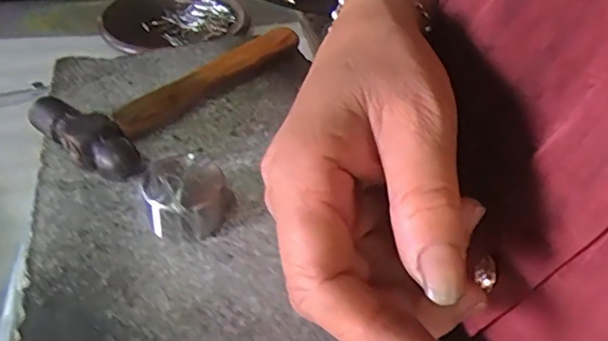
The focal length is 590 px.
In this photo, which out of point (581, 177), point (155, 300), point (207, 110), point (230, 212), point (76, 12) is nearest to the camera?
point (581, 177)

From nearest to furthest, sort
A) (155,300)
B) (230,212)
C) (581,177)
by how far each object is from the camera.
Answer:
(581,177)
(155,300)
(230,212)

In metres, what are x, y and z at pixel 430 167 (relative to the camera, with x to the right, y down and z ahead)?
(0.038, -0.001, 0.177)

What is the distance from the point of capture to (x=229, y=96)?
12.80 inches

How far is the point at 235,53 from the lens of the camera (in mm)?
339

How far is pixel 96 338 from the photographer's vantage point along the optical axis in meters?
0.212

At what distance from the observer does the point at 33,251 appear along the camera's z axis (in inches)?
9.43

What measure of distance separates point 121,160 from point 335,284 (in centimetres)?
13.6

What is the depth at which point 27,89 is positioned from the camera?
0.414 metres

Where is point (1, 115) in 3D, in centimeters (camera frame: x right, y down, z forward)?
(-20.2, -3.7, 39.7)

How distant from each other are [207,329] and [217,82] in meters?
0.148

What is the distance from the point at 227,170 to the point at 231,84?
0.217ft

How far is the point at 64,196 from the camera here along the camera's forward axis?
0.263m

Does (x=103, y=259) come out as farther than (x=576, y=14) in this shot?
Yes

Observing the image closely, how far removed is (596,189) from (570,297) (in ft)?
0.119

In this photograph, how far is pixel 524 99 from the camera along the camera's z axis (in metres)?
0.208

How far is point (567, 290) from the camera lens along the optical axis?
192 mm

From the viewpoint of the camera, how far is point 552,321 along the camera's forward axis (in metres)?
0.198

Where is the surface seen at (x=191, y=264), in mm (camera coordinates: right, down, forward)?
(-45, 38, 239)

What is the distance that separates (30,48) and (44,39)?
0.013 meters

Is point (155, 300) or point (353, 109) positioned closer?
point (353, 109)

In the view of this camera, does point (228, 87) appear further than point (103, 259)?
Yes

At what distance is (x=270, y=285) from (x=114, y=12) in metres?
0.328
